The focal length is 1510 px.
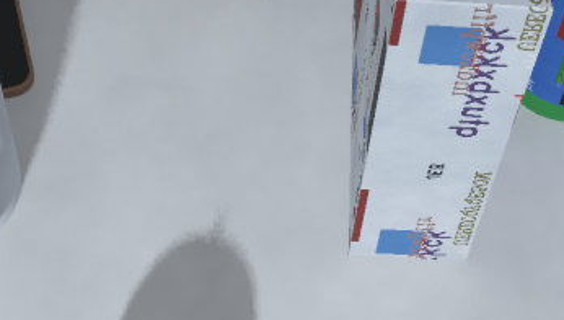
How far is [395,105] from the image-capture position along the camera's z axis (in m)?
0.594

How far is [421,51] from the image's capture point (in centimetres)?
55.8

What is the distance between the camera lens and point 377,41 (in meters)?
0.609

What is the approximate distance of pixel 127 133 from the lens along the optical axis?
749 mm
